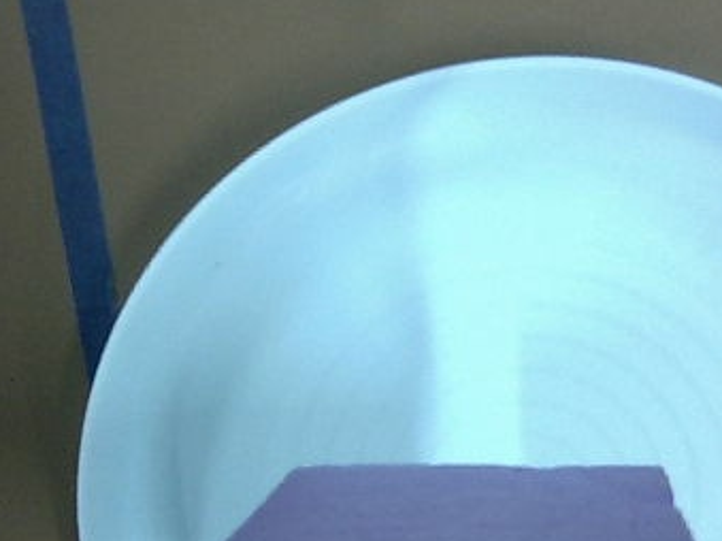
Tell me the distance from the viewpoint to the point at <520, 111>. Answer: around 21.1 cm
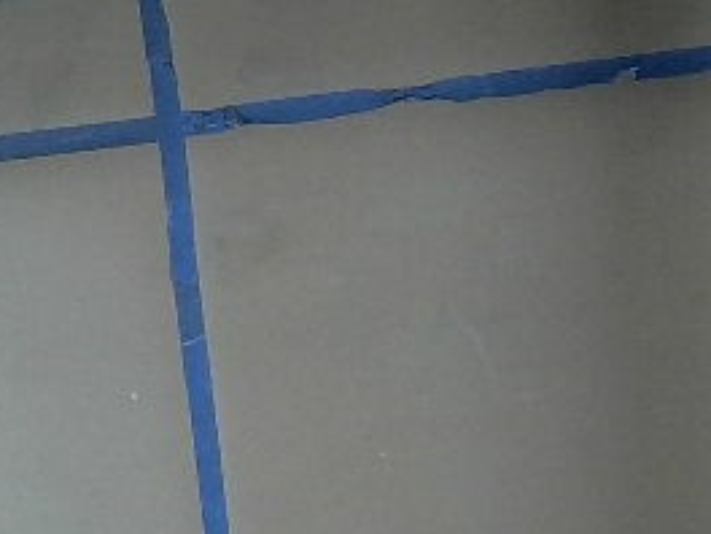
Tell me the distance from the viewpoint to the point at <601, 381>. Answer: around 52.2 cm
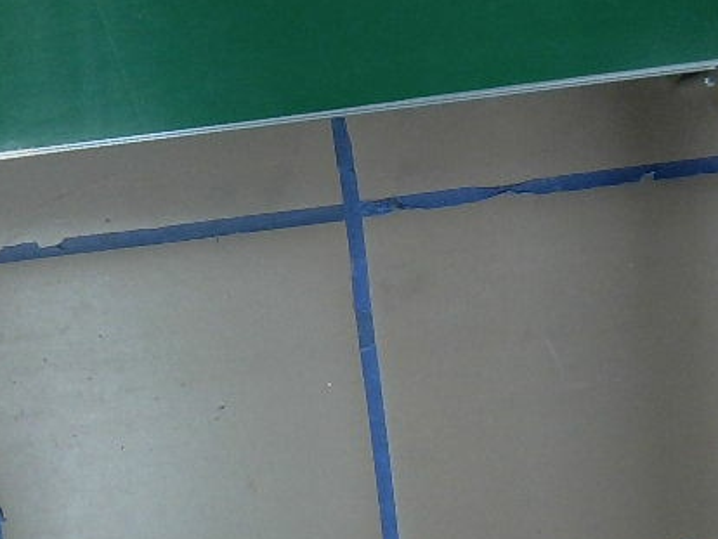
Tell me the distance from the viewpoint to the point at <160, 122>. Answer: around 40.9 cm
